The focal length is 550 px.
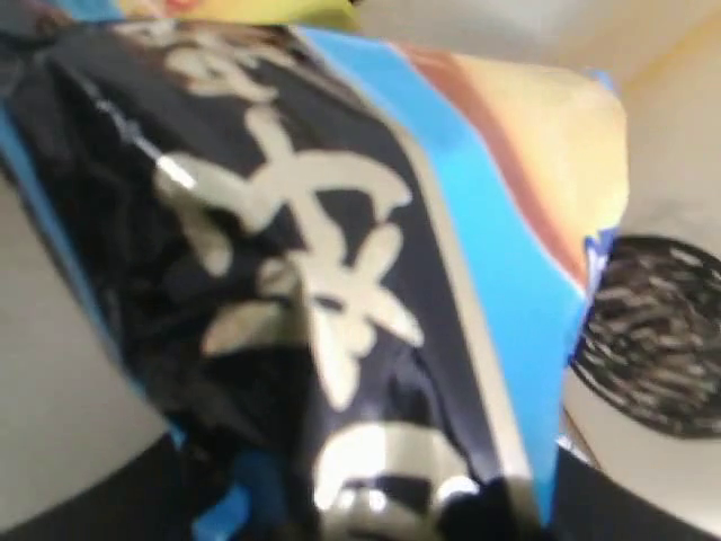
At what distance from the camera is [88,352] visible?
0.134 metres

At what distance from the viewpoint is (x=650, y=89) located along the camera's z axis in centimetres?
16.3

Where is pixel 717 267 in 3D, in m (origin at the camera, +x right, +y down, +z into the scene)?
(0.096, 0.006, 0.151)

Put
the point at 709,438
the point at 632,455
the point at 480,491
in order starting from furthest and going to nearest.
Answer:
1. the point at 632,455
2. the point at 709,438
3. the point at 480,491

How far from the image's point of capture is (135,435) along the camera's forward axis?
0.434 ft

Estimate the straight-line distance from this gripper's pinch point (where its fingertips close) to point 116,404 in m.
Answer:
0.059

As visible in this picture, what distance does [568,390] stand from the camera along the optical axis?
20.0 cm

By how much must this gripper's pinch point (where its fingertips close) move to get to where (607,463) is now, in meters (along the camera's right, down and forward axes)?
(0.089, 0.045, 0.080)

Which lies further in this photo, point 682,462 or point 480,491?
point 682,462

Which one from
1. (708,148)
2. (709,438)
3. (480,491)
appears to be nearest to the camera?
(480,491)

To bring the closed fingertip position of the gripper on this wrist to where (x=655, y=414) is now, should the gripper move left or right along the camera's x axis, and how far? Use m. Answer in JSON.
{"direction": "right", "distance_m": 0.094}

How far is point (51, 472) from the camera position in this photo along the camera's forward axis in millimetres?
121

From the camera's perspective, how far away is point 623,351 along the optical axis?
0.177 meters

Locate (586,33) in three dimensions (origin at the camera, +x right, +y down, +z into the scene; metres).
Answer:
(0.065, -0.061, 0.161)

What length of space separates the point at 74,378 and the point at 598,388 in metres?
0.159

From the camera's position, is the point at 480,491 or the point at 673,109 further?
the point at 673,109

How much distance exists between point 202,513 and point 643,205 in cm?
14.6

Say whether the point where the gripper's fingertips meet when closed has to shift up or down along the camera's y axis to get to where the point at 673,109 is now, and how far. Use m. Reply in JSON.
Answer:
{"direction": "up", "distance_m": 0.070}

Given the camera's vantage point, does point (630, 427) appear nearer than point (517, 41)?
No

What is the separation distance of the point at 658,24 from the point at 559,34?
30mm

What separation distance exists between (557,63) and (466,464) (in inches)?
5.83

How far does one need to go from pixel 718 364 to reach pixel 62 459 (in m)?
0.170

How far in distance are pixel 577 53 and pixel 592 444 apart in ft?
0.442

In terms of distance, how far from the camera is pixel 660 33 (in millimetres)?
161

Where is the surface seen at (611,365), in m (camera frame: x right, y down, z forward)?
(0.082, 0.039, 0.183)

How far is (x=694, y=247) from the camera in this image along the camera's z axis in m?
0.153

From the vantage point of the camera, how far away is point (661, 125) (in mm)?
156
